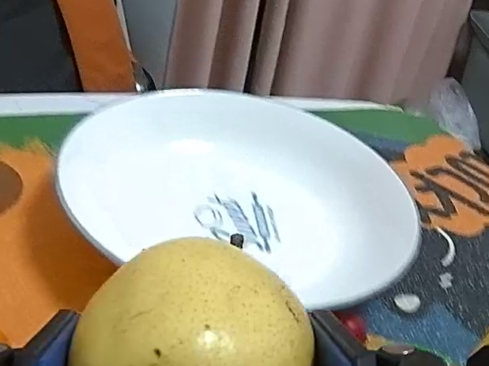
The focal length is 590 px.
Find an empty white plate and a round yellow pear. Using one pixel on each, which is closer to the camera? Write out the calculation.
Empty white plate: pixel (125, 161), depth ≈ 35.4 cm
Round yellow pear: pixel (191, 363), depth ≈ 10.8 cm
Depths: 10.8 < 35.4
Answer: round yellow pear
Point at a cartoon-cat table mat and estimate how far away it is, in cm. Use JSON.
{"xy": [14, 255], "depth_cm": 30.2}
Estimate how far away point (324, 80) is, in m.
1.826
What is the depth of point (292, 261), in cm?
32.1
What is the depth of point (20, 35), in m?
0.634
